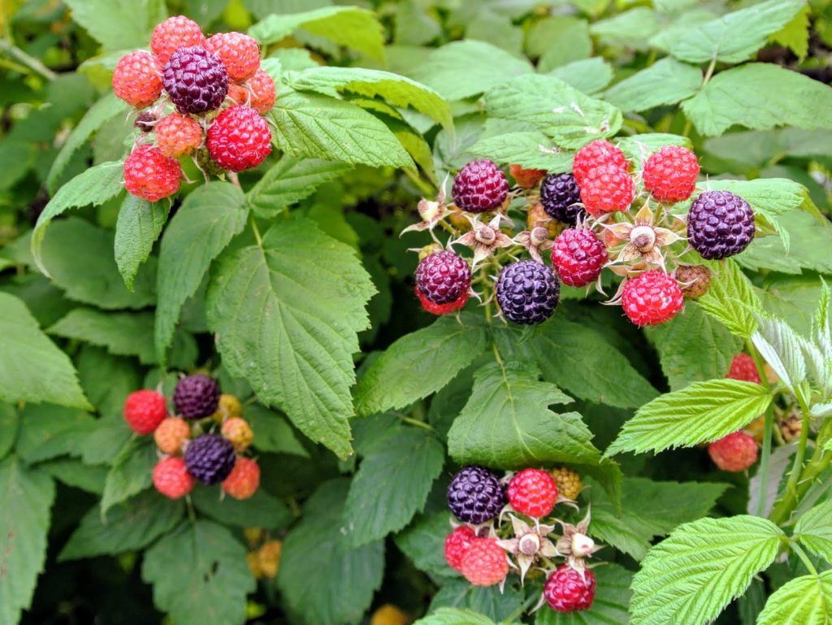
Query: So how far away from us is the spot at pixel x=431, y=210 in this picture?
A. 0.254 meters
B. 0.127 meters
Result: A.
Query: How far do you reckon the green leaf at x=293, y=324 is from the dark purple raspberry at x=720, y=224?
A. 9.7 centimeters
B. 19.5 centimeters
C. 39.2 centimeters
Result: A.
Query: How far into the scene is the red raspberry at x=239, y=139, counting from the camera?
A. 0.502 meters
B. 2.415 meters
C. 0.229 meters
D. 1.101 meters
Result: C.
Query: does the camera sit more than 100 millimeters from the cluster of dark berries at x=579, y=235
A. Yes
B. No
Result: A.
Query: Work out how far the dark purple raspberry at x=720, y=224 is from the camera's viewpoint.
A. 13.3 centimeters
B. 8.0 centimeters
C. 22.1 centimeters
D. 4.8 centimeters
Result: C.
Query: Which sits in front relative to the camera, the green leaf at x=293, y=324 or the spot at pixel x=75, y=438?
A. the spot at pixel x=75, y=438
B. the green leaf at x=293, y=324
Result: B.
